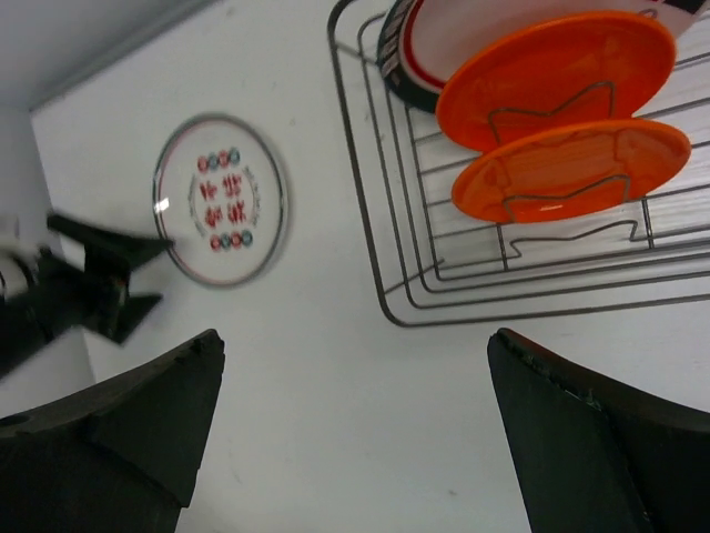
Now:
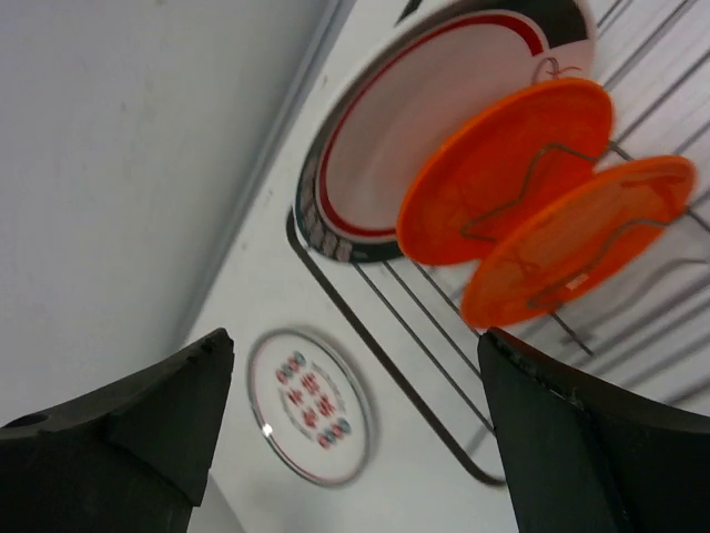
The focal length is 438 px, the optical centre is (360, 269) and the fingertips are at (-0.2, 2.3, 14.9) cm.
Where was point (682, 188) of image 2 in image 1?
[673, 166]
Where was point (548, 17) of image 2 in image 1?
out of view
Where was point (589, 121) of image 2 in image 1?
[647, 78]
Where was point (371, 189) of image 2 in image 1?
[449, 27]
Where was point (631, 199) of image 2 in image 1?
[631, 155]
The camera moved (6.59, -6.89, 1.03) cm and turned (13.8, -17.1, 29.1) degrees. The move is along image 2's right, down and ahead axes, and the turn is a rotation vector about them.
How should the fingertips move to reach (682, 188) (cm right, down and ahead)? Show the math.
In image 1: (673, 166)
Lens distortion: small
Corrected for the turn = (673, 166) rotated by (-13.8, 17.1, -29.1) degrees = (791, 55)
Disparity in y = 55 - 188 = -133 px
Pixels from centre = 55 - 269 = -214 px
Depth = (focal length × move down - pixels from centre × move ahead) / disparity = (438 × (-6.89) - (-214) × 1.03) / (-133) = (-3017.82 - (-220.42)) / (-133) = -2797.4 / (-133) = 21.0 cm
Right of the camera ≈ 15.7 cm
Down from the camera ≈ -4.0 cm
Offset = (right, down, depth) - fingertips = (15.7, -4.0, 21.0) - (-0.2, 2.3, 14.9) = (15.9, -6.3, 6.1) cm
Between the fingers? no
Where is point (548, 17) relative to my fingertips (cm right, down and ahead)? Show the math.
In image 1: out of view, so can't triangulate
Estimated depth ≈ 20.7 cm
Right of the camera ≈ 9.0 cm
Down from the camera ≈ -12.1 cm
Offset = (right, down, depth) - fingertips = (9.0, -12.1, 20.7) - (-0.2, 2.3, 14.9) = (9.2, -14.4, 5.8) cm
Between the fingers? no
